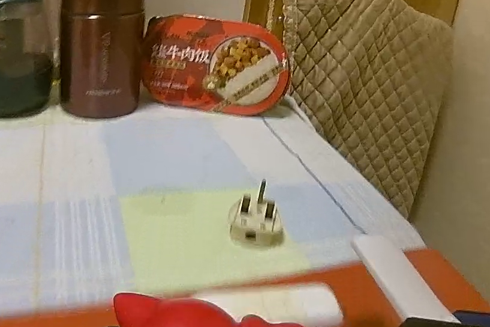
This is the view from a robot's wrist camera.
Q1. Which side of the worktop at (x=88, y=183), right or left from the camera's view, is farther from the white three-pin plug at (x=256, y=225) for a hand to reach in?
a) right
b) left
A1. b)

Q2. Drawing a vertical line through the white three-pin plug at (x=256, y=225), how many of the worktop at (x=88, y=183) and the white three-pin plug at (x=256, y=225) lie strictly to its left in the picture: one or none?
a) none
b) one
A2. b)

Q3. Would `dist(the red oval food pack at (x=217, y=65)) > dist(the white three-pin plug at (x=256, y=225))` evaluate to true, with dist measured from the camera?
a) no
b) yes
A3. b)

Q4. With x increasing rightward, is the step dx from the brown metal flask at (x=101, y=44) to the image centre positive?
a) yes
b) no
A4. a)

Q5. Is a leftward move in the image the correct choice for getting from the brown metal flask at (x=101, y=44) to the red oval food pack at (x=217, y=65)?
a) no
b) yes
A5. a)

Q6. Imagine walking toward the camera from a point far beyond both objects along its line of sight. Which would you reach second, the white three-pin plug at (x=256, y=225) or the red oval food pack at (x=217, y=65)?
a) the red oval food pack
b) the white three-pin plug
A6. b)

